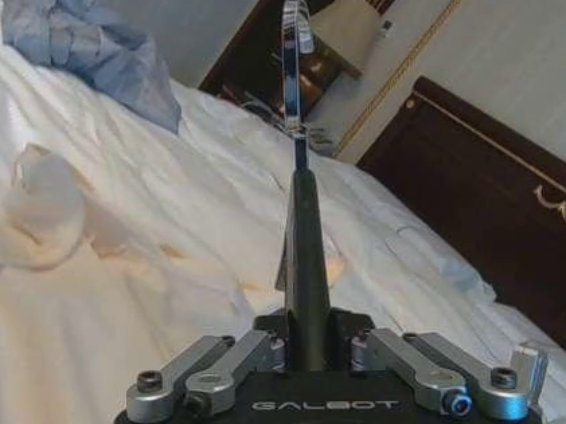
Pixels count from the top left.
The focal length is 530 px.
Question: Depth estimate for the surface at (542, 103), please.
Answer: The estimated depth of the surface at (542, 103) from the camera is 2.14 metres.

Question: What is the direct line distance between the surface at (195, 200) and the surface at (408, 140)?
Answer: The distance of the surface at (195, 200) from the surface at (408, 140) is about 1.80 metres.

Question: Camera distance of the surface at (14, 212)?
Answer: From the viewpoint of this photo, the surface at (14, 212) is 0.50 metres away.

Question: distance the surface at (542, 103) and the surface at (162, 26)
Answer: A string stretched from the surface at (542, 103) to the surface at (162, 26) would measure 2.51 metres.

